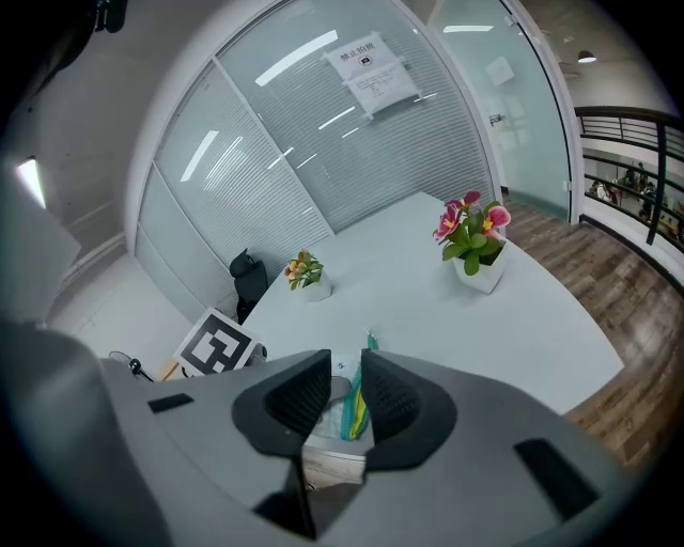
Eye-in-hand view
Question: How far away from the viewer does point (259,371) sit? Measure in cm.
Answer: 6.8 centimetres.

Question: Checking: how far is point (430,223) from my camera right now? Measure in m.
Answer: 0.484 metres.

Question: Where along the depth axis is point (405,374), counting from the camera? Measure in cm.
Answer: 6.9 centimetres.

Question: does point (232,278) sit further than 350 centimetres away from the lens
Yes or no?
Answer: No.

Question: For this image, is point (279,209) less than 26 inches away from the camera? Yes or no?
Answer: No.

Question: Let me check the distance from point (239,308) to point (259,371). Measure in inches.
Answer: 50.1 inches.

